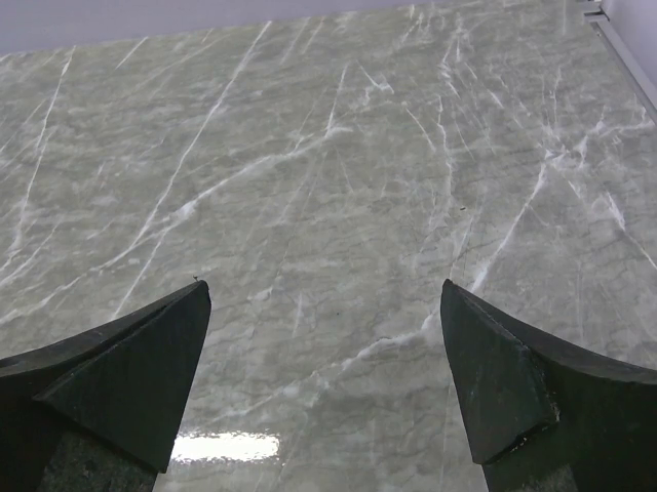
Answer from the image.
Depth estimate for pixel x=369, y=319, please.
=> about 25.1 centimetres
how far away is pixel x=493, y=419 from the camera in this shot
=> about 9.8 centimetres
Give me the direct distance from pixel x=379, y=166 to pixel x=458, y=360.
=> about 21.6 centimetres
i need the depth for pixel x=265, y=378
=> about 23.7 centimetres
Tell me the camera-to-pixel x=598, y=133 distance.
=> about 31.3 centimetres
